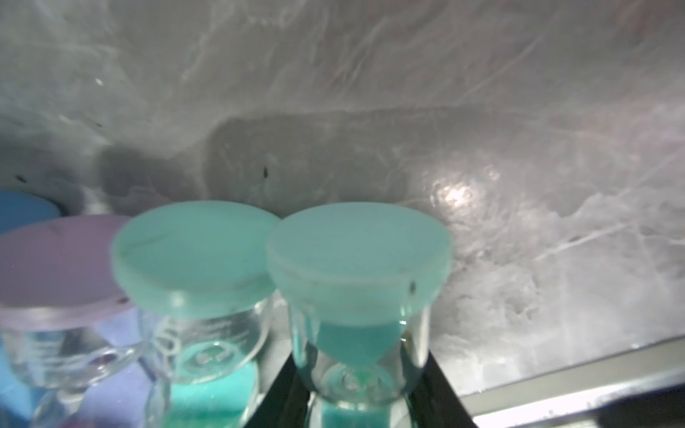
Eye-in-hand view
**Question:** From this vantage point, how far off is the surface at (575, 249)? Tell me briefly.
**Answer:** It's 8.4 centimeters away.

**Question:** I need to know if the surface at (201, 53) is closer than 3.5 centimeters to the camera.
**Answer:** no

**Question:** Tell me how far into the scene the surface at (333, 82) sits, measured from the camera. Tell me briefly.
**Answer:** 7.4 centimeters, roughly.

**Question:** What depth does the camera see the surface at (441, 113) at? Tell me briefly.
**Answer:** Estimated at 7.4 centimeters.

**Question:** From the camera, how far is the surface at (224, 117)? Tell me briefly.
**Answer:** The depth is 8.1 centimeters.

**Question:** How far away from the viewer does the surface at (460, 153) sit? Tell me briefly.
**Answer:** It's roughly 7.7 centimeters from the lens.

